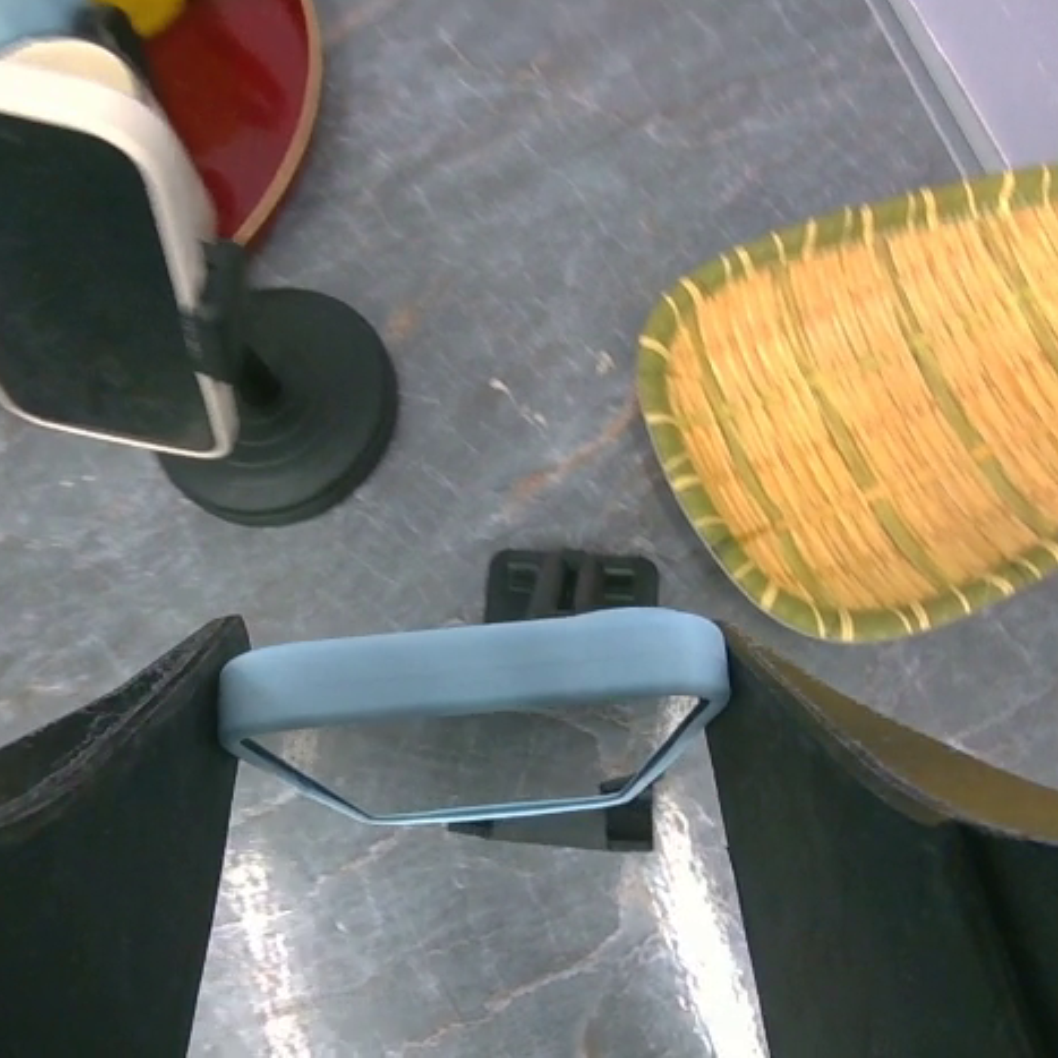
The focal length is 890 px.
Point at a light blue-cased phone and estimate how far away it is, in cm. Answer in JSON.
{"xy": [621, 655], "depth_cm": 12.2}
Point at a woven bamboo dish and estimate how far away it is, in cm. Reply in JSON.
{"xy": [914, 399], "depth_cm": 36.5}
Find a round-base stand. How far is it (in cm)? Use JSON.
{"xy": [320, 384], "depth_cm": 38.5}
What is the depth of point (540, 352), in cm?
39.8
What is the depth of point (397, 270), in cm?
41.6
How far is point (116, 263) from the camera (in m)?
0.206
